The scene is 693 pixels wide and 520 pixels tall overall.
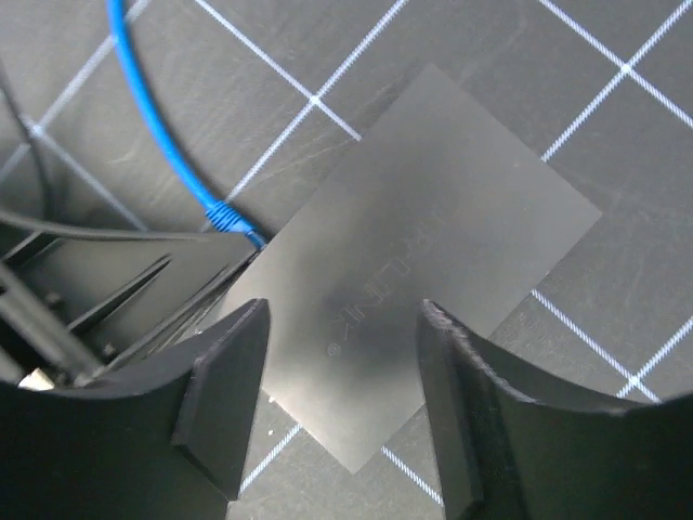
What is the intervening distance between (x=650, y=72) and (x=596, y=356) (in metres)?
0.138

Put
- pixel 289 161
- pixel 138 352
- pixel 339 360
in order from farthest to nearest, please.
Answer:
pixel 289 161 > pixel 339 360 > pixel 138 352

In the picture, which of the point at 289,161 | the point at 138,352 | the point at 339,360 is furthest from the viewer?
the point at 289,161

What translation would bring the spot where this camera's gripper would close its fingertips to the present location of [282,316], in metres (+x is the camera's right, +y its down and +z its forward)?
(-0.026, 0.007, 0.039)

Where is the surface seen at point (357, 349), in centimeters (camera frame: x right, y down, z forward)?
(0.4, 3.9, 18.6)

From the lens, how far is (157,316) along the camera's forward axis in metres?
0.174

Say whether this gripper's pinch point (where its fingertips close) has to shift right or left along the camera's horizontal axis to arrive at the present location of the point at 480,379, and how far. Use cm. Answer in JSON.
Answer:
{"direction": "right", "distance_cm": 2.8}

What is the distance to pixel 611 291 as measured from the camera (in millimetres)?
203

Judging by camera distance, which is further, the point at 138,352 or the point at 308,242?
the point at 308,242

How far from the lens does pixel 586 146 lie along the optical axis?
20.2 cm

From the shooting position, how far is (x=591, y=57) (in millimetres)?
201

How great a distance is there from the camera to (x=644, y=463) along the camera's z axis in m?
0.040

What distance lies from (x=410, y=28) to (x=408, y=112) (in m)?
0.056

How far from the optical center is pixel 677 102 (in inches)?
7.83

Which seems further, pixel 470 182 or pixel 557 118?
pixel 557 118

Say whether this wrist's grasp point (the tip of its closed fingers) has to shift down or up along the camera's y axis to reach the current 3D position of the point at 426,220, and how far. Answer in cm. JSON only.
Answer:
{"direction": "up", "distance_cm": 3.5}

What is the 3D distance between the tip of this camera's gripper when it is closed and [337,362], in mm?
46

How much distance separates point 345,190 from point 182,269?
7.8cm

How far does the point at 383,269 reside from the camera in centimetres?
18.5

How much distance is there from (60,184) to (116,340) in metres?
0.111

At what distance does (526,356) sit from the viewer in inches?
8.13

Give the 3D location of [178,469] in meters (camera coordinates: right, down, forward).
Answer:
(-0.029, 0.036, 0.072)

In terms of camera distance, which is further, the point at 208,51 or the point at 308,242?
the point at 208,51

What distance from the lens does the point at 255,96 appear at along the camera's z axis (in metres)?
0.215

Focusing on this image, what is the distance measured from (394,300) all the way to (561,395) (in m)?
0.118

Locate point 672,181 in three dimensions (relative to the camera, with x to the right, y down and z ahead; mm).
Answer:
(155, -37, 200)
